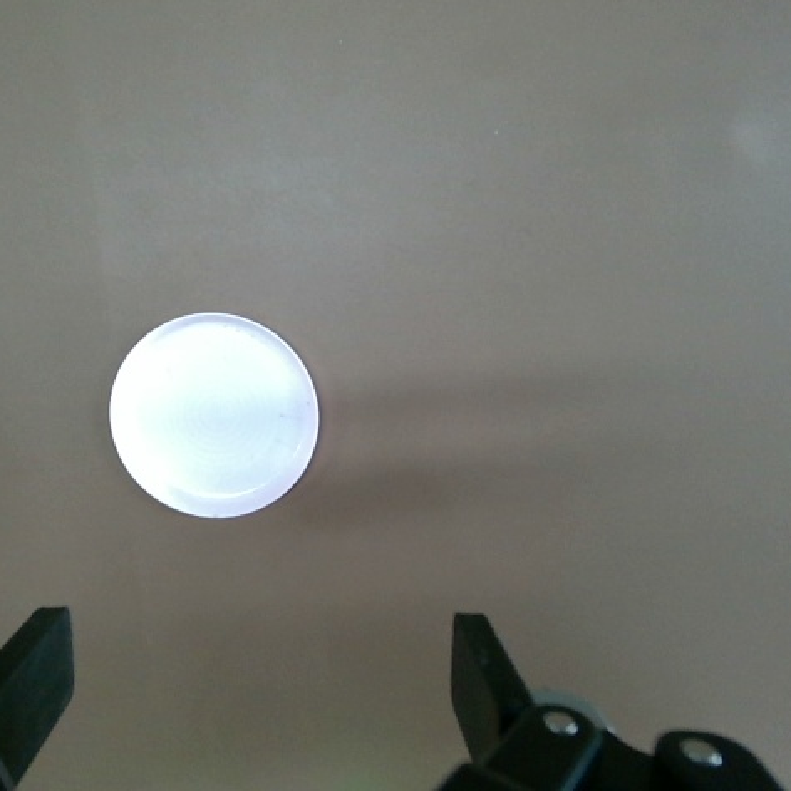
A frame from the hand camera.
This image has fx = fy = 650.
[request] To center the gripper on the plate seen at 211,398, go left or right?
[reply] left
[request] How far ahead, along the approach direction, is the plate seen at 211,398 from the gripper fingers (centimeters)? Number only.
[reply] 42.4
